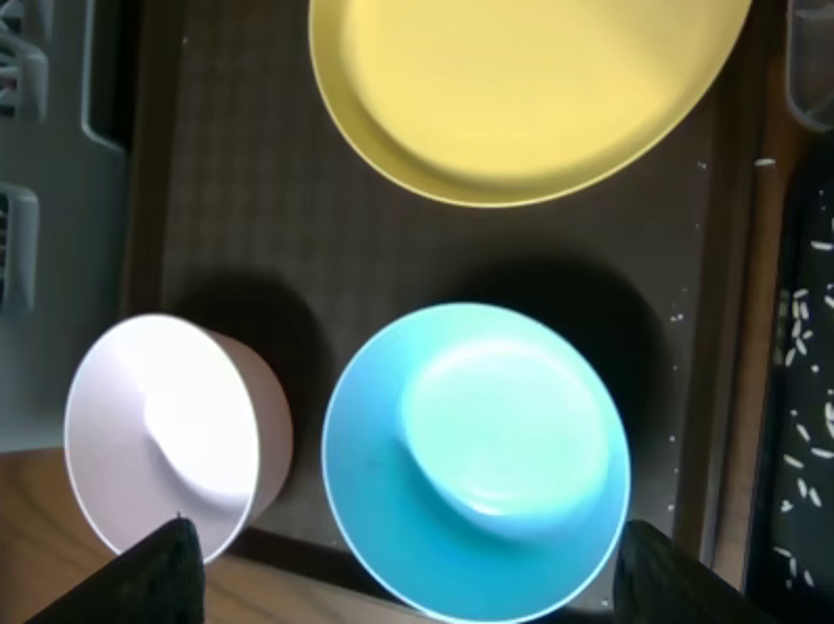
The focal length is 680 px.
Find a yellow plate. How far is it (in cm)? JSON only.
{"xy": [516, 68], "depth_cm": 28.9}
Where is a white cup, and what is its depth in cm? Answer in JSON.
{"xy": [181, 430], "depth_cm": 36.2}
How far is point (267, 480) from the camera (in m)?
0.304
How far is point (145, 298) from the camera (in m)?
0.375
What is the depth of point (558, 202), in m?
0.285
